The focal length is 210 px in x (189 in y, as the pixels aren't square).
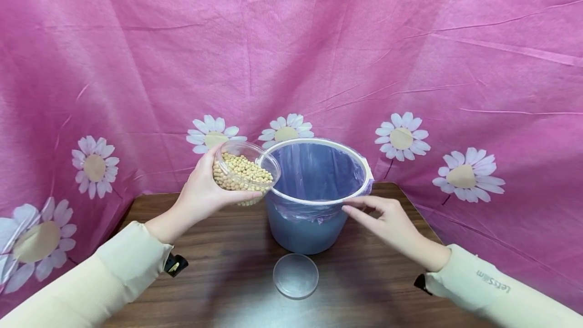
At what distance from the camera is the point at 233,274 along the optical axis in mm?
543

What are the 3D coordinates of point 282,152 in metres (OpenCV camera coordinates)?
(-0.011, -0.037, 0.582)

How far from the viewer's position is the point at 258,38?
1.563 ft

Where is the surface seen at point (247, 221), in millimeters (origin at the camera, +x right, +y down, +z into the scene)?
(-130, 206, 687)

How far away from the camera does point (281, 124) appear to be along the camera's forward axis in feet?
2.219

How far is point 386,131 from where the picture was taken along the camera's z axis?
0.712 m

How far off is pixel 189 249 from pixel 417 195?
79.1 centimetres

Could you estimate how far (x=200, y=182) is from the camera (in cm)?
31.2

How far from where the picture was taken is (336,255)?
1.931ft

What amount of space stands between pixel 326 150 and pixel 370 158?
0.285 metres

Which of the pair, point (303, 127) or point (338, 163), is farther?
point (303, 127)

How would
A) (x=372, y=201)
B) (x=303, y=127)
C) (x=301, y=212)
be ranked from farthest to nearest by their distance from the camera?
(x=303, y=127) → (x=301, y=212) → (x=372, y=201)

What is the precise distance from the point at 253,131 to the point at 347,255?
0.482 meters

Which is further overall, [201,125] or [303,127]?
[303,127]

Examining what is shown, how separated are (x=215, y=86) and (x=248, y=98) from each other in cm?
8.9

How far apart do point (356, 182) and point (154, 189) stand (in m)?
0.705

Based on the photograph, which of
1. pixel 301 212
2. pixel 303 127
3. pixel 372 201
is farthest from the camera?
pixel 303 127

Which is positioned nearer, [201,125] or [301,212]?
[301,212]

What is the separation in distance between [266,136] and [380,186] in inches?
20.03

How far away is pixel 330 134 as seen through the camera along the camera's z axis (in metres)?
0.697

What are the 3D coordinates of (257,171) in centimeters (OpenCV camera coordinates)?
(-5.7, 1.5, 40.1)

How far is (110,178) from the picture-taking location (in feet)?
2.008

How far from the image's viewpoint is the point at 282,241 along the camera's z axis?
0.589m
